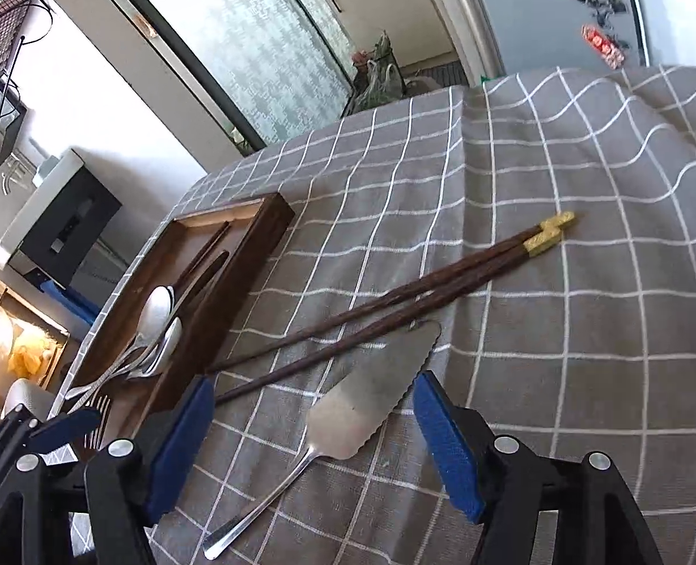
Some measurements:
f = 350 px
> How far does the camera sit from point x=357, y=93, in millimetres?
1612 millimetres
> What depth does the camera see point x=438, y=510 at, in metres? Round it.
0.11 metres
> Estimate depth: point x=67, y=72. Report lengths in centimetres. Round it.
49 centimetres
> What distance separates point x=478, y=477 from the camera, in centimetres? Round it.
7 centimetres
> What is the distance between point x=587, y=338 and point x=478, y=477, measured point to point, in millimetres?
96 millimetres
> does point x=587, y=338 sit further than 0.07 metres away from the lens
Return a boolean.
true
